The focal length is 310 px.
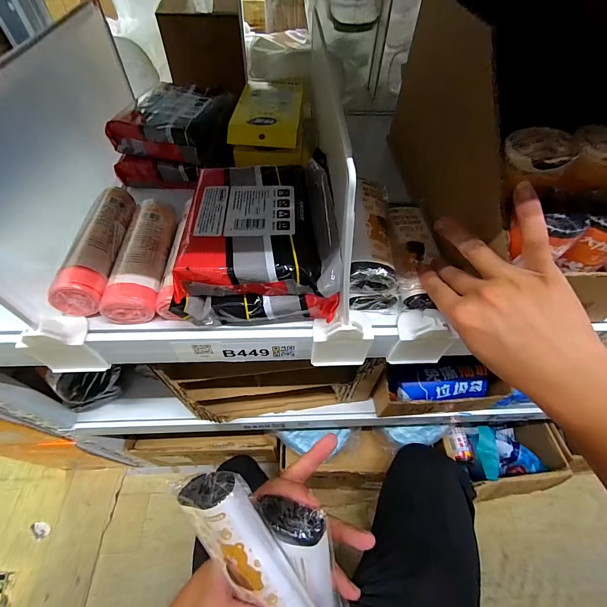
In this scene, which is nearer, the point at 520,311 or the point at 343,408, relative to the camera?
the point at 520,311

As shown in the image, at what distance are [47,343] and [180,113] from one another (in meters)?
0.321

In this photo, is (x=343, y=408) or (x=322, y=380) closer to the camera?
(x=322, y=380)

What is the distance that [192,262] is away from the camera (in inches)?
10.24

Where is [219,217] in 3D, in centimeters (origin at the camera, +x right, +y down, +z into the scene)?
(-7.9, -8.1, 28.8)

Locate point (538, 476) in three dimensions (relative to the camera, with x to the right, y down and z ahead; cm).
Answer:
(51.5, 37.9, 66.8)

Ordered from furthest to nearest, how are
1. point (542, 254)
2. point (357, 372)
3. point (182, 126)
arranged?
point (357, 372)
point (182, 126)
point (542, 254)

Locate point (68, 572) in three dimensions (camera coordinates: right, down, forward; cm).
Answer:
(-56.9, 65.2, 74.1)

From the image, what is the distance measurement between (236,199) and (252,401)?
1.154ft

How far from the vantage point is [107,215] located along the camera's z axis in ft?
1.086

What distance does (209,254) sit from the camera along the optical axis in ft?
0.868

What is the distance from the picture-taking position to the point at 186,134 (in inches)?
14.76

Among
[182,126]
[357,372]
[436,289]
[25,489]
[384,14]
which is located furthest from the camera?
[25,489]

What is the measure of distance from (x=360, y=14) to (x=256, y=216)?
1.919ft

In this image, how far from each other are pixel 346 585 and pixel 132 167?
51.7cm

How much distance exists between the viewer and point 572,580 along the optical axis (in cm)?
76.3

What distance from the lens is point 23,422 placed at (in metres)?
0.487

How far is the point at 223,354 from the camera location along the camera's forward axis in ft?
1.058

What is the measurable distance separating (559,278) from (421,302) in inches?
4.34

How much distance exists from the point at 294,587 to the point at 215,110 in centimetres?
52.9

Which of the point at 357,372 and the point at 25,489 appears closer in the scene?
the point at 357,372

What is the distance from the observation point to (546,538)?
0.816 meters

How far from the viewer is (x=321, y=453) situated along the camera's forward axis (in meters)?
0.270
